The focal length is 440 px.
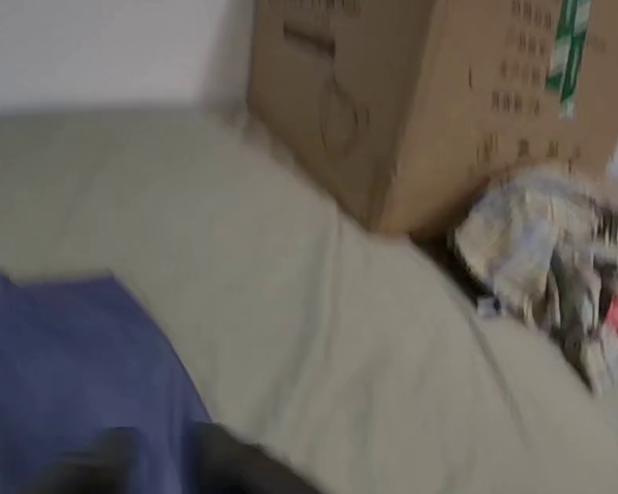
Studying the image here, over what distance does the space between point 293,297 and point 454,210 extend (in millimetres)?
299

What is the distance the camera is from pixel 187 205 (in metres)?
0.567

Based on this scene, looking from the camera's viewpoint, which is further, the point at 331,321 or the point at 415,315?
the point at 415,315

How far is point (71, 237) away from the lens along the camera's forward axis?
45.5 cm

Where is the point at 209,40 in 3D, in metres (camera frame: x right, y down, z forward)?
(-0.204, -0.472, 0.926)

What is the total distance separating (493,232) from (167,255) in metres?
0.394

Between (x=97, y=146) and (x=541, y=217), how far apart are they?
67.9 centimetres

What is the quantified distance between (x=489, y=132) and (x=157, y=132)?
56.4 centimetres

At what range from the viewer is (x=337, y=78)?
644 millimetres

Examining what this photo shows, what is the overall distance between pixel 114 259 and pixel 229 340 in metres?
0.164

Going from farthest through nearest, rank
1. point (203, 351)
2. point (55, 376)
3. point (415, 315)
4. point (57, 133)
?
point (57, 133), point (415, 315), point (203, 351), point (55, 376)

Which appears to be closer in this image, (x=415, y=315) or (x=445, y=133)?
(x=415, y=315)

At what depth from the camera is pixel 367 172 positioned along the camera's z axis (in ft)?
1.973

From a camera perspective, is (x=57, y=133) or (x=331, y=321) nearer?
(x=331, y=321)

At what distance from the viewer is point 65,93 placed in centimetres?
84.3

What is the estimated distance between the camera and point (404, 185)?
0.568 meters

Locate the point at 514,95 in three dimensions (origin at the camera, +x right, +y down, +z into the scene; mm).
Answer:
(288, -193, 551)

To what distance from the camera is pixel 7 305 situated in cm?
30.8

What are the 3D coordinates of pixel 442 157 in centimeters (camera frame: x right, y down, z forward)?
(17.7, -11.1, 56.3)

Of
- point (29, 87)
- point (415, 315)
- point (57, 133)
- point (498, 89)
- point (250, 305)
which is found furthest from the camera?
point (29, 87)

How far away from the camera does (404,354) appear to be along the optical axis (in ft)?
1.385

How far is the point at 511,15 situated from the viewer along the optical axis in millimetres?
482

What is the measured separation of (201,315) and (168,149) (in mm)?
410
